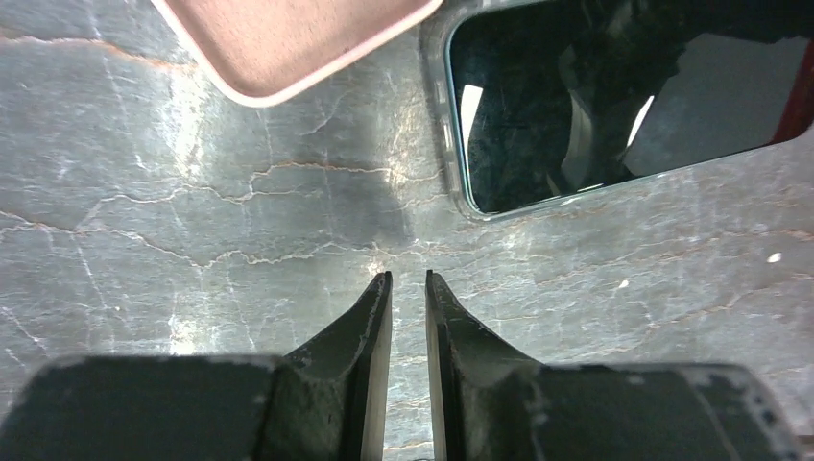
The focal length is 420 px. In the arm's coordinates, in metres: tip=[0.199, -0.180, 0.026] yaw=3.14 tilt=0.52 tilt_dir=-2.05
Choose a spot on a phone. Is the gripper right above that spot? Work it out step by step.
Phone: pixel (611, 91)
Going straight down, the gripper lands at: (396, 257)
Error right in the picture ≈ 0.082 m
Error up in the picture ≈ 0.062 m
Picture right, in the arm's axes = (cos(yaw), sin(yaw)) = (cos(3.14), sin(3.14)) = (-1.000, 0.002)
Picture up, in the arm's axes = (-sin(yaw), cos(yaw)) = (-0.002, -1.000)
Move = error right × picture right + error up × picture up = 0.082 × (-1.000, 0.002) + 0.062 × (-0.002, -1.000) = (-0.082, -0.062) m
Target = tip + move = (0.199, -0.180) + (-0.082, -0.062) = (0.117, -0.242) m
Length of the move = √((-0.082)² + (-0.062)²) = 0.103 m
Lined up (within 0.02 m)? 0.103 ≥ 0.02, so no
